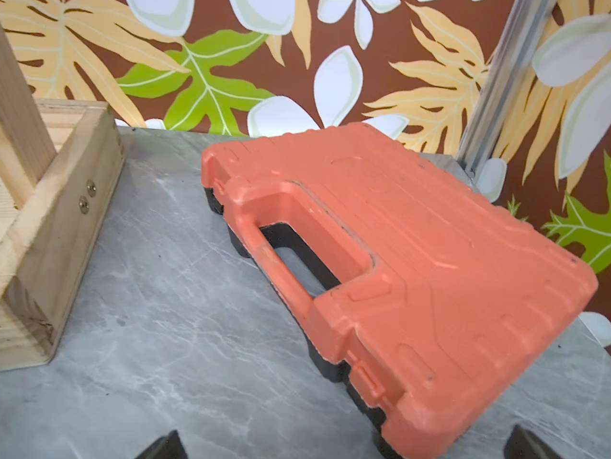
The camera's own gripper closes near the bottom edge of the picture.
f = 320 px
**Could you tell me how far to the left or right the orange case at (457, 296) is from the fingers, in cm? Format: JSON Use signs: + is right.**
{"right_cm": 6.4}

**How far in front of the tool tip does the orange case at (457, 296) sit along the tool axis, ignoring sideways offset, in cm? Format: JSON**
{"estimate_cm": 9.8}

